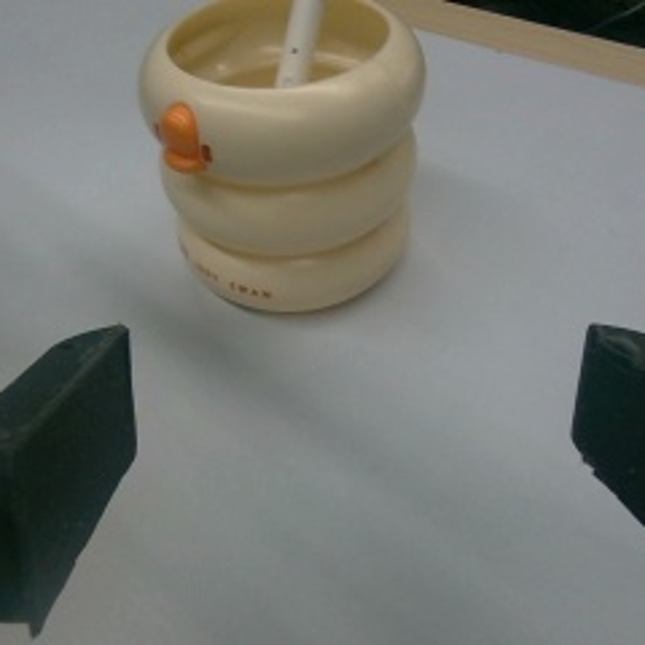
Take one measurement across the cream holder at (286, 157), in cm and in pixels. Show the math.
Physical size ≈ 8.9 cm
Edge pixels: (165, 155), (415, 155)
Size in the image = 415 − 165 = 250 px
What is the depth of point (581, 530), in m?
0.18
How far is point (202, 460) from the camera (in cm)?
20.7
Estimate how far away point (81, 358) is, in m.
0.08
